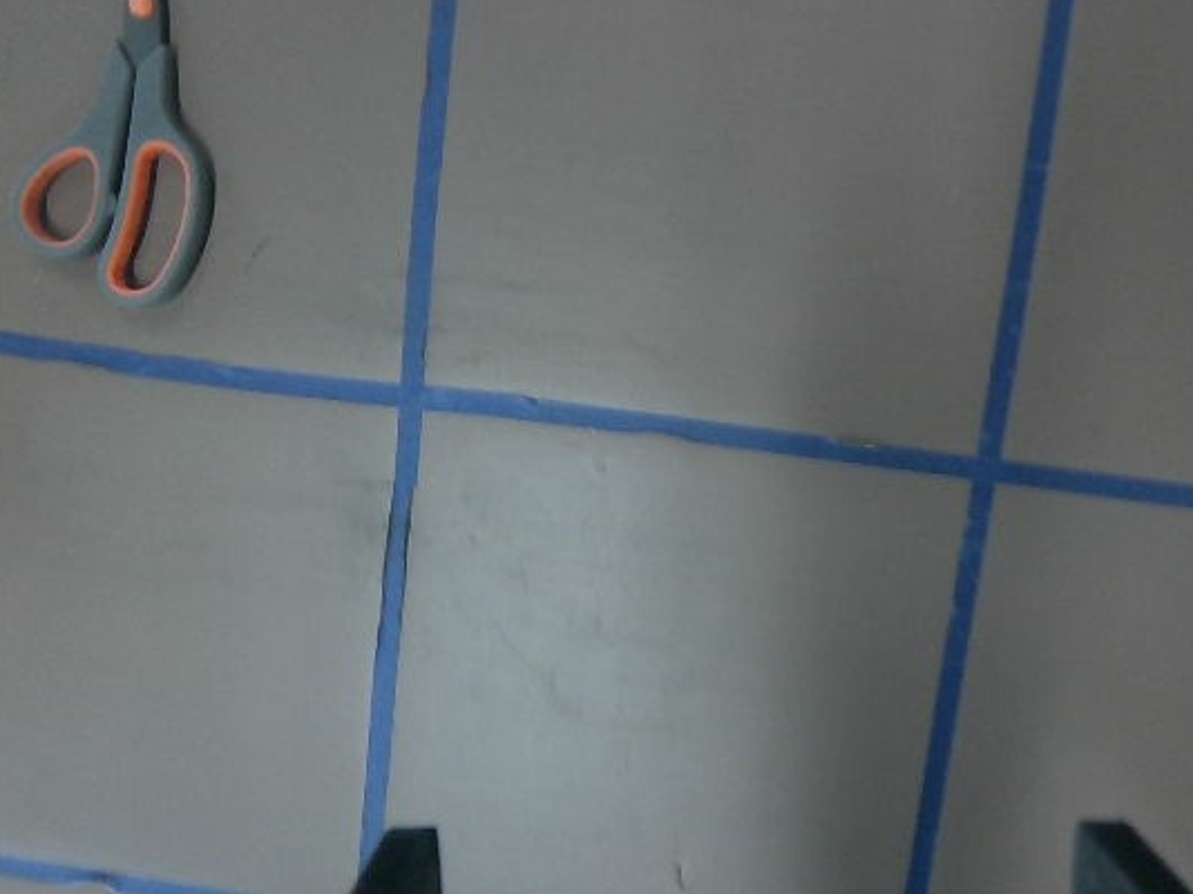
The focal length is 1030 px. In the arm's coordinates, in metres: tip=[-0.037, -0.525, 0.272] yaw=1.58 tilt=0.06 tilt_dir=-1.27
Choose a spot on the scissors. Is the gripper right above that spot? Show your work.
Scissors: pixel (135, 130)
Going straight down, the gripper lands at: (738, 529)
Offset right in the picture ≈ -0.248 m
Offset up in the picture ≈ 0.166 m
Picture right, in the arm's axes = (cos(yaw), sin(yaw)) = (cos(1.58), sin(1.58)) = (-0.009, 1.000)
Picture up, in the arm's axes = (-sin(yaw), cos(yaw)) = (-1.000, -0.009)
Move = offset right × picture right + offset up × picture up = -0.248 × (-0.009, 1.000) + 0.166 × (-1.000, -0.009) = (-0.164, -0.249) m
Target = tip + move = (-0.037, -0.525) + (-0.164, -0.249) = (-0.201, -0.774) m
Distance to move = √((-0.164)² + (-0.249)²) = 0.298 m
Lined up (within 0.02 m)? 0.298 ≥ 0.02, so no
